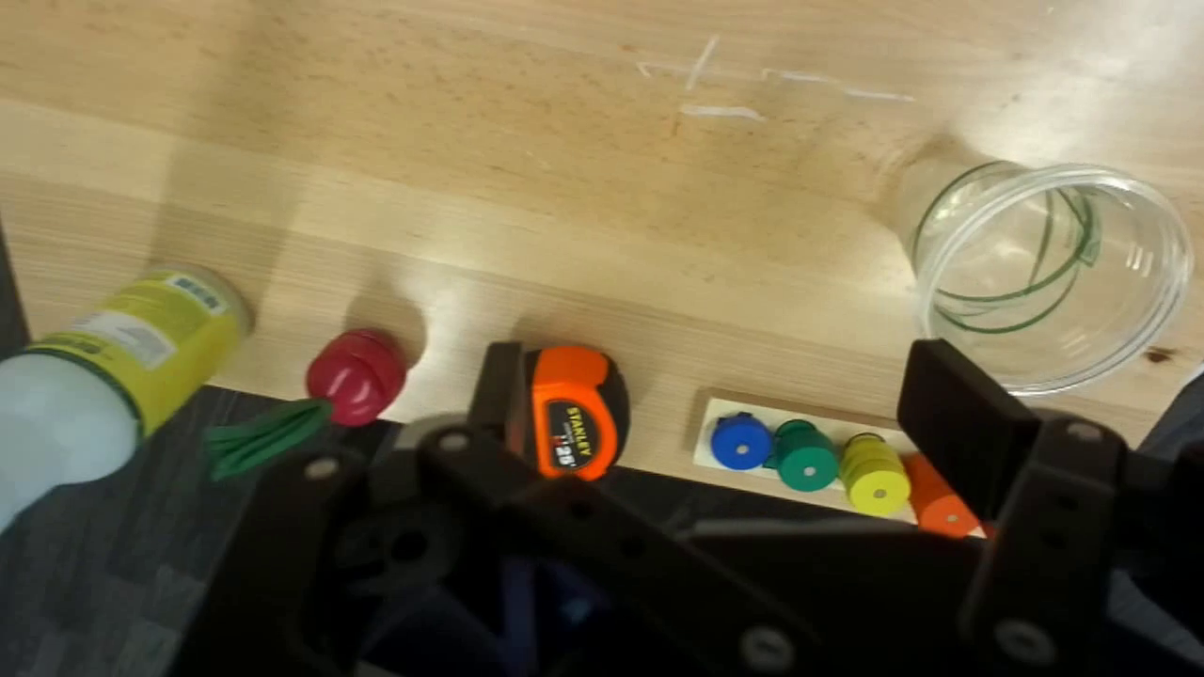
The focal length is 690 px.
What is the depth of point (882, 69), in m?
0.335
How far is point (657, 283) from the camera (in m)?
0.392
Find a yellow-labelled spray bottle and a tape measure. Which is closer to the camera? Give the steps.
Yellow-labelled spray bottle: at (102, 379), depth ≈ 31.7 cm
Tape measure: at (575, 379), depth ≈ 38.2 cm
Comparison: 31.7 < 38.2
Answer: yellow-labelled spray bottle
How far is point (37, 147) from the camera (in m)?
0.391
